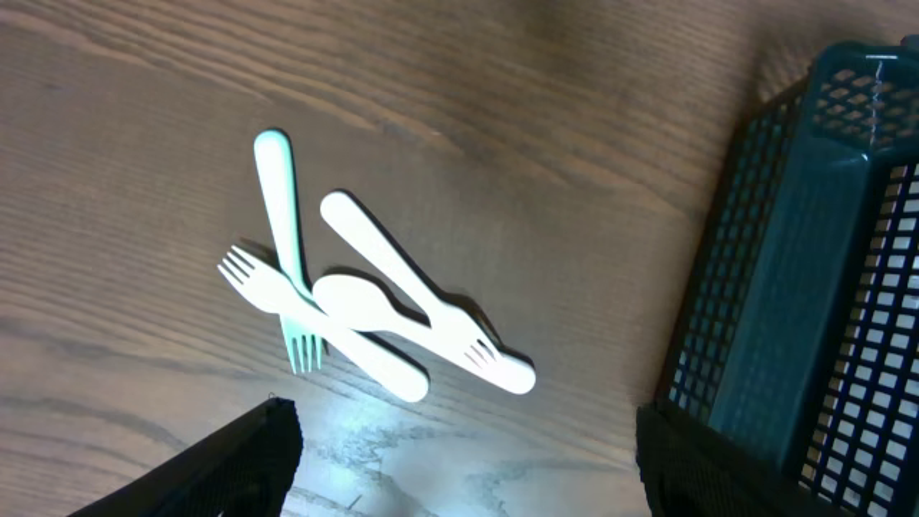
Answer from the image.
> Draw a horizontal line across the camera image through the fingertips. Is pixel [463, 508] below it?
Yes.
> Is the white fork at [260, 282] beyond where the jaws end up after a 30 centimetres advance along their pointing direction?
No.
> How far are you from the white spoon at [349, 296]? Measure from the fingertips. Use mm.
roughly 226 millimetres
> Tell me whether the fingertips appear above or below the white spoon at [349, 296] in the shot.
The fingertips appear below the white spoon at [349, 296] in the shot.
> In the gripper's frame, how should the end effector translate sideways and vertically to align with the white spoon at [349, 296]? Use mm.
Shift 75 millimetres to the left and 86 millimetres down.
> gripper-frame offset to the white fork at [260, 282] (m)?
The hand-frame displacement from the fingertips to the white fork at [260, 282] is 0.130 metres to the left, 0.073 metres down and 0.191 metres forward.
